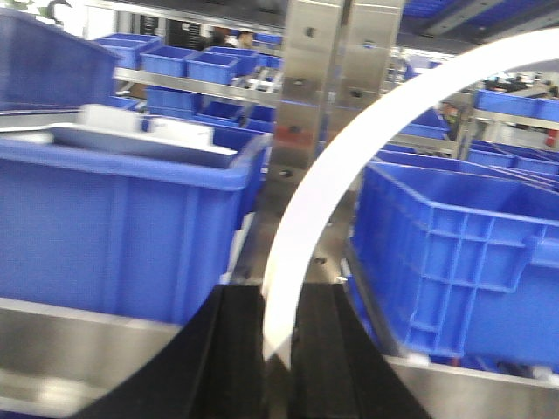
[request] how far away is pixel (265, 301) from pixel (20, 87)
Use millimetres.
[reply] 715
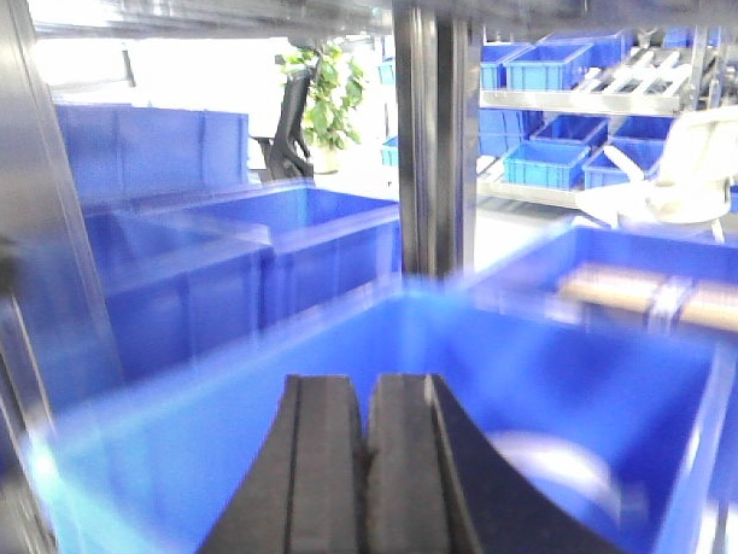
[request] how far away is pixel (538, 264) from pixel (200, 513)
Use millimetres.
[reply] 594
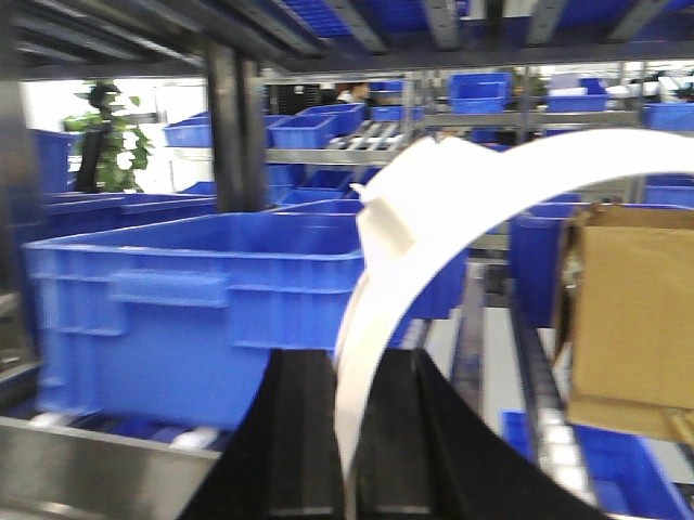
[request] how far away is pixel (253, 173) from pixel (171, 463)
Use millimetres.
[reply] 571
